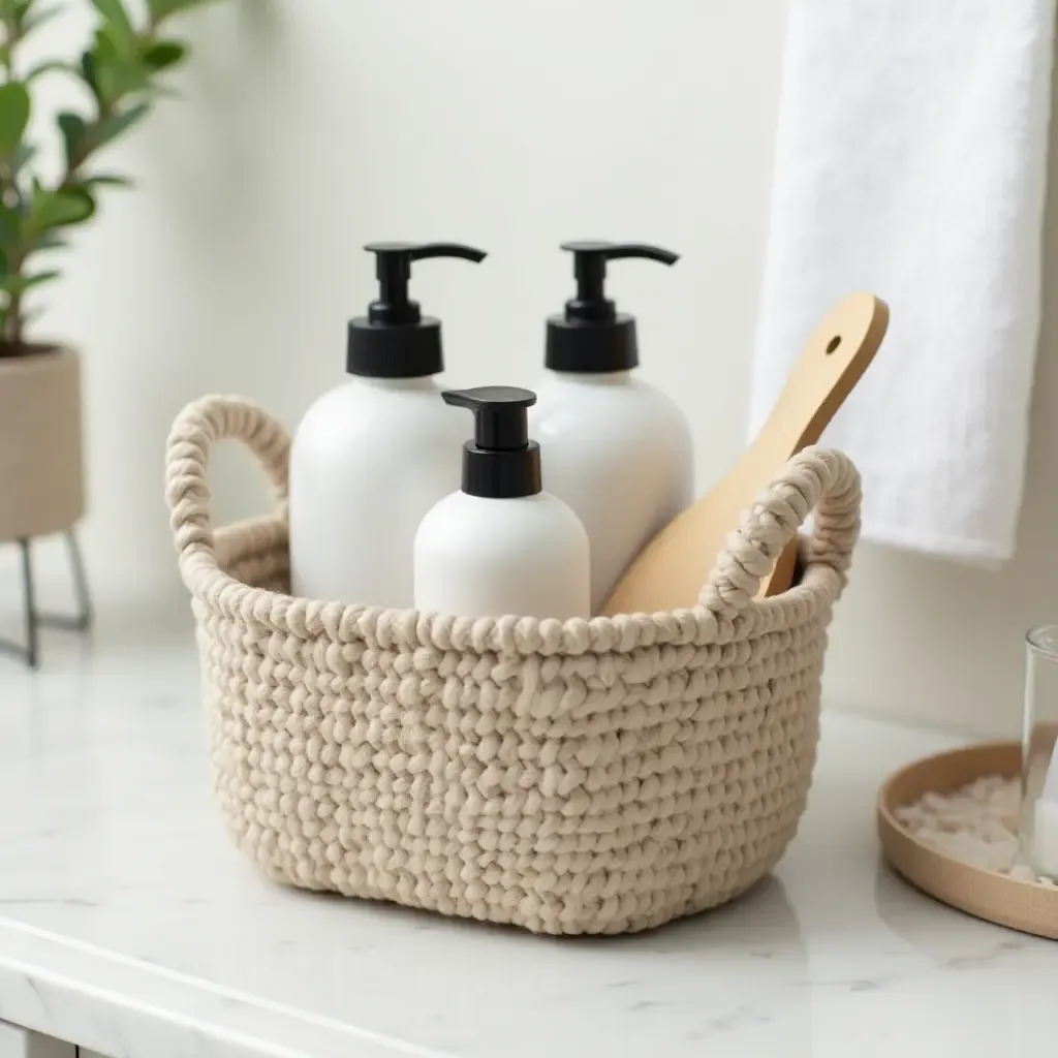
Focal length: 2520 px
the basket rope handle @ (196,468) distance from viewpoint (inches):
43.5
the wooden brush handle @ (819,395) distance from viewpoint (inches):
41.9
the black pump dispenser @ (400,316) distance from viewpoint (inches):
42.9
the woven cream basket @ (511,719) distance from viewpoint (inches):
39.0
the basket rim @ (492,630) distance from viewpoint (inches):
38.5
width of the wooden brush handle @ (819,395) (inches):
1.0
